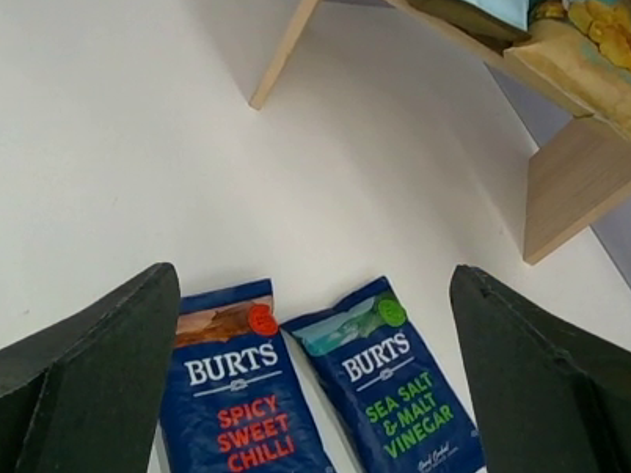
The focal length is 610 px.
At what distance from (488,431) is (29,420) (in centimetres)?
8.3

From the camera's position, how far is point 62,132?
0.574 meters

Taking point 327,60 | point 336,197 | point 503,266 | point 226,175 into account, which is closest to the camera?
point 226,175

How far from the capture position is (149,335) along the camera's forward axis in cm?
12.4

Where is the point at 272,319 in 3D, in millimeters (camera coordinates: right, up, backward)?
(-37, -71, -536)

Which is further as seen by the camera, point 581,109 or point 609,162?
point 609,162

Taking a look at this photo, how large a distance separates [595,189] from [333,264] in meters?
0.313

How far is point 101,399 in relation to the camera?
9.8cm

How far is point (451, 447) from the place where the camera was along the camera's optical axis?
545mm

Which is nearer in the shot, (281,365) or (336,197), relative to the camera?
(281,365)

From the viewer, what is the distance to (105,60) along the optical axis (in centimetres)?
64.5

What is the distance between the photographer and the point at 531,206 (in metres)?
0.801

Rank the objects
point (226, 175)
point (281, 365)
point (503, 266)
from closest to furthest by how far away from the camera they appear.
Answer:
1. point (281, 365)
2. point (226, 175)
3. point (503, 266)

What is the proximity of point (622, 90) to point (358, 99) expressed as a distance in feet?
1.126

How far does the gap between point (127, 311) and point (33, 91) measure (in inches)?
21.72

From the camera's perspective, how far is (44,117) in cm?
57.5

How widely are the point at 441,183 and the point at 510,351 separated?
679mm

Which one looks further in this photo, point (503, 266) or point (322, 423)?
point (503, 266)

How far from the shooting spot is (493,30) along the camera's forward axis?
1.740 feet

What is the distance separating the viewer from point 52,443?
0.080 m

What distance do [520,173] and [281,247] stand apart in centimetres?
41.3

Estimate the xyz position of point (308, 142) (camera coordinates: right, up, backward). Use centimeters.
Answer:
(-0.8, 10.9, -70.5)

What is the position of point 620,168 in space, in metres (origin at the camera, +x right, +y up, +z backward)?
(0.330, 0.073, -0.650)
